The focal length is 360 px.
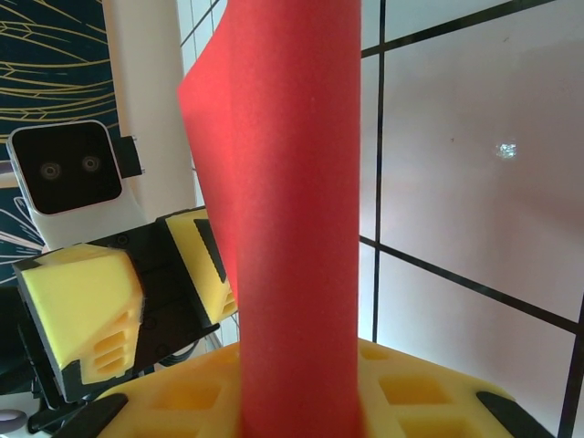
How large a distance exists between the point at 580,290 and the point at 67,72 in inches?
27.44

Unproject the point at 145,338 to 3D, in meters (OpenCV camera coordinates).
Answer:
(-0.072, 0.057, 0.177)

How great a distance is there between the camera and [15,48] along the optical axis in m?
0.54

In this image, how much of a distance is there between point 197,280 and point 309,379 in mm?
127

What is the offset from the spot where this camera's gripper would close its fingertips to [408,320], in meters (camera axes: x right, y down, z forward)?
(0.058, 0.016, 0.091)

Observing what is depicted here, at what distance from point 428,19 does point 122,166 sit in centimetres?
16.6

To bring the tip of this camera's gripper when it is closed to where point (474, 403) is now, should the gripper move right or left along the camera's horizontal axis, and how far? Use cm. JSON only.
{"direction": "right", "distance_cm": 2.8}

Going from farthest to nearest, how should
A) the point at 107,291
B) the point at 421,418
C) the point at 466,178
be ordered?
the point at 466,178, the point at 107,291, the point at 421,418

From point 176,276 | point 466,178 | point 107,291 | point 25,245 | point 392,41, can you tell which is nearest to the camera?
point 107,291

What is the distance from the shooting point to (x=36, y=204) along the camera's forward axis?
0.17m

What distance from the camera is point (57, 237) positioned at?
0.586 ft

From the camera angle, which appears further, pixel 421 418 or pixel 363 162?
pixel 363 162

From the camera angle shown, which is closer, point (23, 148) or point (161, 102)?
point (23, 148)

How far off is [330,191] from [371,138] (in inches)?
5.77

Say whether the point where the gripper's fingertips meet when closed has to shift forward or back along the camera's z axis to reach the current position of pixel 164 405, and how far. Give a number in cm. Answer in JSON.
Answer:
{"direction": "back", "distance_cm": 2.9}

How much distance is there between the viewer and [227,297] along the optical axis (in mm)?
166

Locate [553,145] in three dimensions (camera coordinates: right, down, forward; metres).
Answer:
(0.082, -0.024, 0.111)

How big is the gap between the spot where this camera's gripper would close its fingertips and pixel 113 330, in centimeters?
6.3

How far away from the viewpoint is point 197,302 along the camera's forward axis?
0.18 metres

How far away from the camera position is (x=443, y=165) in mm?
150

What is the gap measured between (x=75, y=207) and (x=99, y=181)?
0.058 ft

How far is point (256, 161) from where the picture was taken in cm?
5.2

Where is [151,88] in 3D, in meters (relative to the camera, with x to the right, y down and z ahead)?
(-0.243, -0.233, 0.618)

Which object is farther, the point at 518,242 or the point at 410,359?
the point at 518,242

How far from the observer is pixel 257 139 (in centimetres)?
5.2

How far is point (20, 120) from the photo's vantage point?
1.846 feet

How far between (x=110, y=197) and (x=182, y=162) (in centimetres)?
48.8
